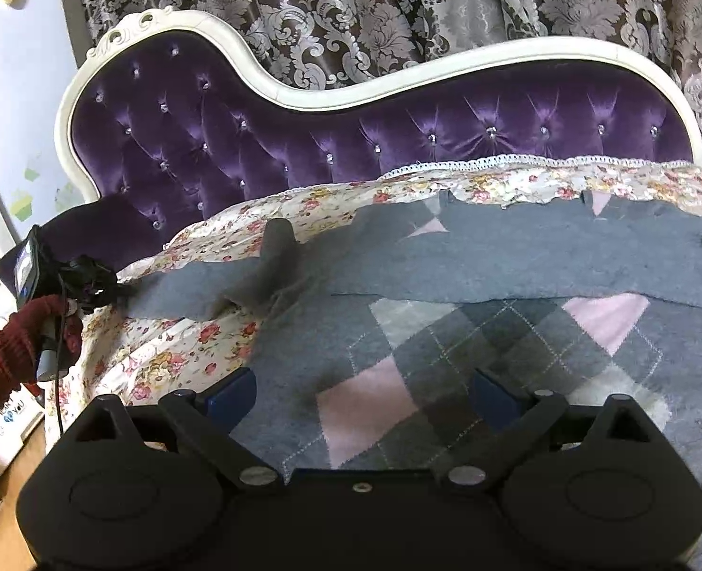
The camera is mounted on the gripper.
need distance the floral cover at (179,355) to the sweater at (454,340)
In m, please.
Somewhere around 0.247 m.
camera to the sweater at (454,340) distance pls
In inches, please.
8.6 in from the camera.
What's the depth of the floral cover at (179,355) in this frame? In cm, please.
The depth is 30.5 cm.
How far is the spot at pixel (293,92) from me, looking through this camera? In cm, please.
It's about 58.6 cm away.
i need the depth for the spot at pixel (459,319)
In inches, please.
Maybe 9.2 in.
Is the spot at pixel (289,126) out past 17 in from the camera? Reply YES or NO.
YES.
